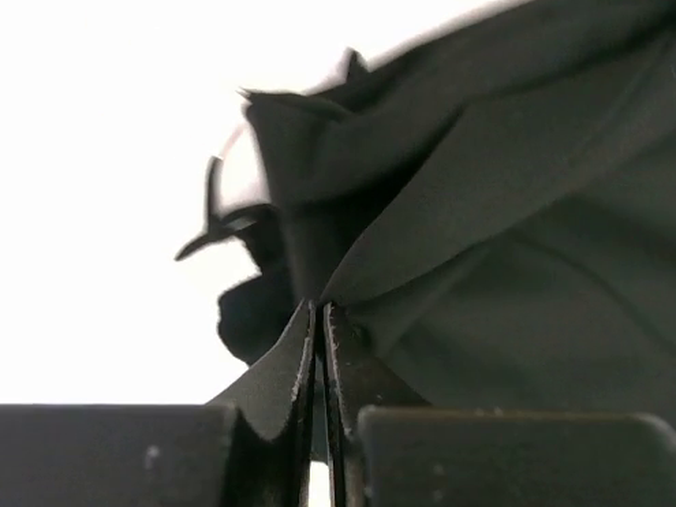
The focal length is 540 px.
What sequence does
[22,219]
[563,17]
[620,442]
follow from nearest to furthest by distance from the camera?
1. [620,442]
2. [563,17]
3. [22,219]

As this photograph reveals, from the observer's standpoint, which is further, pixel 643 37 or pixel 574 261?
pixel 574 261

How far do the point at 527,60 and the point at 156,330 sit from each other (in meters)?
0.215

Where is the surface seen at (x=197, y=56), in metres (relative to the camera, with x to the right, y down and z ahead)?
(-0.066, -0.092, 0.249)

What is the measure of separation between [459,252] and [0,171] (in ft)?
0.743

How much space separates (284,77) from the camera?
24.9 centimetres

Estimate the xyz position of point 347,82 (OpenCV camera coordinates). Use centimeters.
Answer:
(0.4, -7.2, 22.5)

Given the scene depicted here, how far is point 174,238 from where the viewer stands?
0.268 metres

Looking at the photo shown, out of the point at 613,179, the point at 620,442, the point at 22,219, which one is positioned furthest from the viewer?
the point at 22,219

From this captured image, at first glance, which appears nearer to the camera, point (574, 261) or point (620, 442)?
point (620, 442)

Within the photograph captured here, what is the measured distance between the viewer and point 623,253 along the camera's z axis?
0.233 meters

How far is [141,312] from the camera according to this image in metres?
0.277

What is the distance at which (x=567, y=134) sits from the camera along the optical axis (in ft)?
0.635

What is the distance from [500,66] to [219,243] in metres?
0.153

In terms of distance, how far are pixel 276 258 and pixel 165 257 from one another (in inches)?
2.43

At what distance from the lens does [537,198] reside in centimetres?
20.2

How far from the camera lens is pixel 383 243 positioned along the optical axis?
19.2cm

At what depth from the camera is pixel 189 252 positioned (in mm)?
269

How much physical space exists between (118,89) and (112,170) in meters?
0.039

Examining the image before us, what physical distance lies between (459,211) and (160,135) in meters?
0.149

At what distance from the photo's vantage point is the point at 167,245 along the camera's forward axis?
0.269 metres

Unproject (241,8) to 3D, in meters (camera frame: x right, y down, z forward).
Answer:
(-0.045, -0.112, 0.243)
